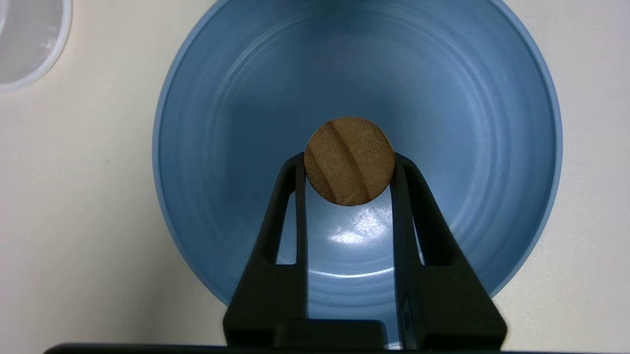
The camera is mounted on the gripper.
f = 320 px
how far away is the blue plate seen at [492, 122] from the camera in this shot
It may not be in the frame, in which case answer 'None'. roughly 17.1 centimeters
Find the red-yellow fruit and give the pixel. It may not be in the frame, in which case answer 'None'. None
